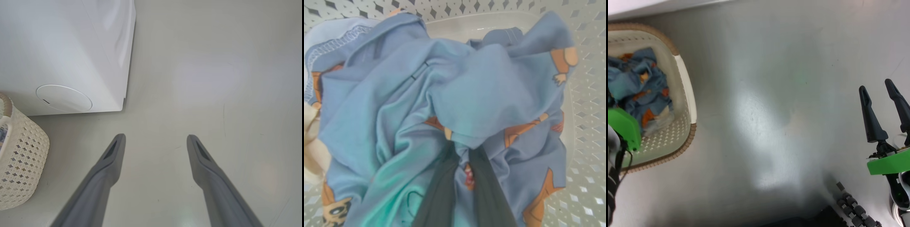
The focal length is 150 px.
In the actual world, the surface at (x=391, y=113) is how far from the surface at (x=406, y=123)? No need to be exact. 9mm
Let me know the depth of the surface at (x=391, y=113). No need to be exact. 81mm
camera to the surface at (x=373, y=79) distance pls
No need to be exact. 77mm
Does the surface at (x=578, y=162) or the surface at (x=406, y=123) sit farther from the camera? the surface at (x=578, y=162)
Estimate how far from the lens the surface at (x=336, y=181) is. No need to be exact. 91mm
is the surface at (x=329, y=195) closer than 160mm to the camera yes
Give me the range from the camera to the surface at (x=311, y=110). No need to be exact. 123mm
